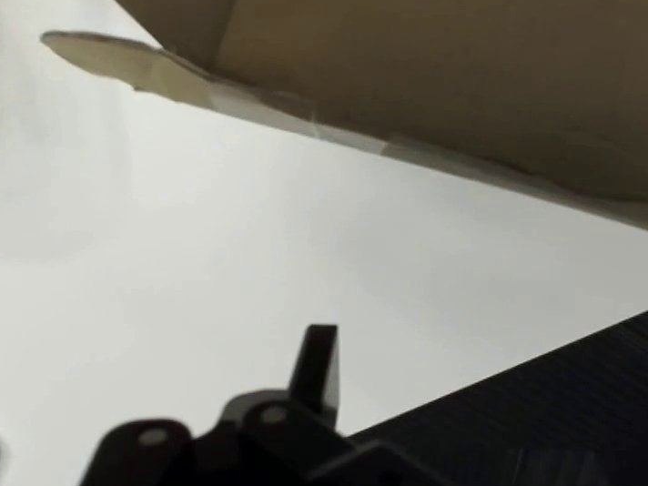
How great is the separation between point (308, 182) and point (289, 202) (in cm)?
1.6

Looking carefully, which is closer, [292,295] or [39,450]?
[292,295]

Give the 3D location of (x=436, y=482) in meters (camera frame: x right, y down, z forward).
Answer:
(0.015, 0.033, 0.089)

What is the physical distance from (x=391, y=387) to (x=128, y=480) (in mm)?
337

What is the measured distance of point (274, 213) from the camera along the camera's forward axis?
0.37 meters

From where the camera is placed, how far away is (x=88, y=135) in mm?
357

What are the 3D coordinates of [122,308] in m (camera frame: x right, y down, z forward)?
(-0.118, 0.039, 0.408)

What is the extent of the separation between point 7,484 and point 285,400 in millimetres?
448

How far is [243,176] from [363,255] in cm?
7.9

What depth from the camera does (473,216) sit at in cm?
36.3

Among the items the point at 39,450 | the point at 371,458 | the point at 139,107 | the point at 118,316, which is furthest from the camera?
the point at 39,450

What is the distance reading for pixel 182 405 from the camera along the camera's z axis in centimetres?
44.1

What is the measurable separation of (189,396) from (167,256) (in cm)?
10.4

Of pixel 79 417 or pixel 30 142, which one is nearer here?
pixel 30 142

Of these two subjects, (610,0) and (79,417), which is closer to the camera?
(610,0)

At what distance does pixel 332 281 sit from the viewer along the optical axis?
389 millimetres

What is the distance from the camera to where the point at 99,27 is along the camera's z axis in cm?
33.0

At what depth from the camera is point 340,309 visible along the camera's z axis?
0.40 metres

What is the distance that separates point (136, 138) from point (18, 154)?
6.3 cm

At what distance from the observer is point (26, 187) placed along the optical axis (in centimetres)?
37.4

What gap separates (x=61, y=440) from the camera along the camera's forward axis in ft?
1.52

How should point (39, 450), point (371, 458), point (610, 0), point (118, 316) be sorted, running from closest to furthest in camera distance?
point (371, 458), point (610, 0), point (118, 316), point (39, 450)

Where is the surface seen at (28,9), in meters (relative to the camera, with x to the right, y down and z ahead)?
(-0.135, -0.108, 0.330)
